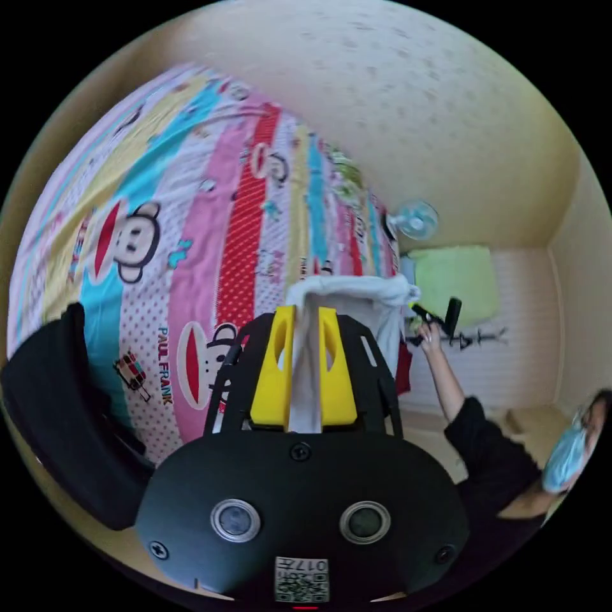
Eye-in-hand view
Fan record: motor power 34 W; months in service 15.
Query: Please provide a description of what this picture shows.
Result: A wide-angle view shows a black gripper with yellow fingers at a piece of pale fabric beside a bed with a colourful striped cover, while a person wearing a face mask reaches out an arm at the right.
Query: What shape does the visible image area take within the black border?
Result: Roughly circular
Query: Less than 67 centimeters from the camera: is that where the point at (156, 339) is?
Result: yep
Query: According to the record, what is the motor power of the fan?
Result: 34 W
